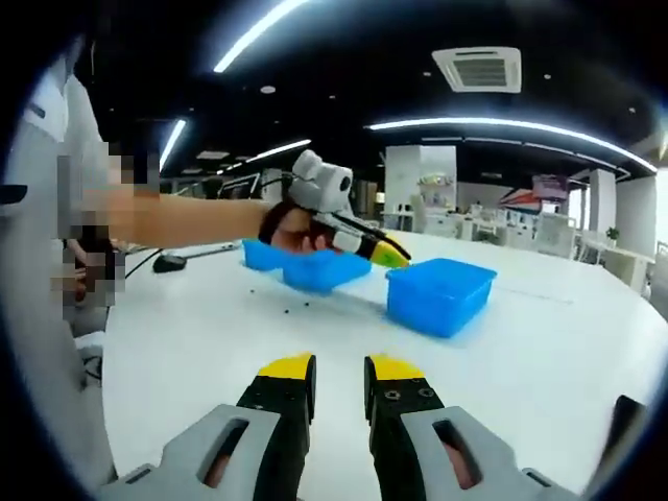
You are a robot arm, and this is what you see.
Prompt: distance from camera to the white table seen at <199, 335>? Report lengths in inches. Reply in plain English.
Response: 8.5 in, roughly.

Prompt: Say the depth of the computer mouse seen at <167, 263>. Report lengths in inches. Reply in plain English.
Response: 16.4 in.

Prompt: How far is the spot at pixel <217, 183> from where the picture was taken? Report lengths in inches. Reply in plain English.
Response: It's roughly 178.6 in from the lens.

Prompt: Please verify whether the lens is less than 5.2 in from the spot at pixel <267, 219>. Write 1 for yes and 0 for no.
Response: 0

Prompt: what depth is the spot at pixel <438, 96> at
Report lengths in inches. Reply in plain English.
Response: Roughly 92.7 in from the viewpoint.

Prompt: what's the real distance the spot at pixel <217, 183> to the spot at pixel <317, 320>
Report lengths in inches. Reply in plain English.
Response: I get 214.8 in.

